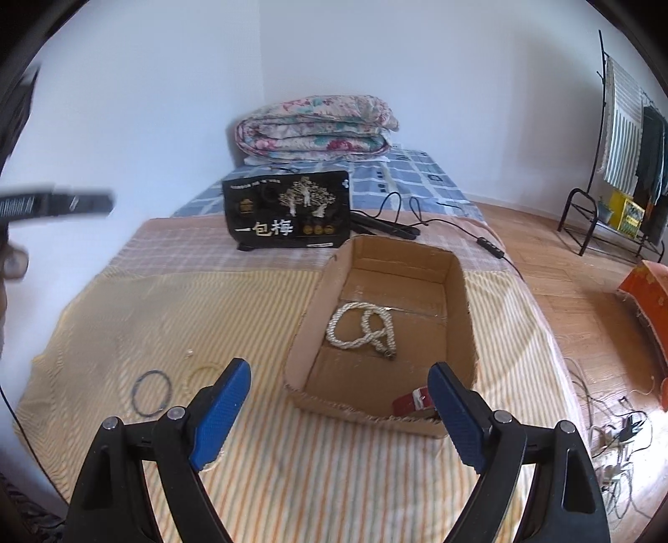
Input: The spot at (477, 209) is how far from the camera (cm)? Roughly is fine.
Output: Somewhere near 66 cm.
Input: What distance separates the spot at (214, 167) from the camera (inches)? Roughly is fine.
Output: The camera is 37 in from the spot at (214, 167).
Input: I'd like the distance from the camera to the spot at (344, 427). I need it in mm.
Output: 233 mm.
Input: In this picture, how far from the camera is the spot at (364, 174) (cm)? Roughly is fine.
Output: About 90 cm from the camera.
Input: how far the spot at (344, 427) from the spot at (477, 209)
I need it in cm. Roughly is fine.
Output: About 71 cm apart.
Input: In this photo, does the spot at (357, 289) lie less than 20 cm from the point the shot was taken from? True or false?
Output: False.
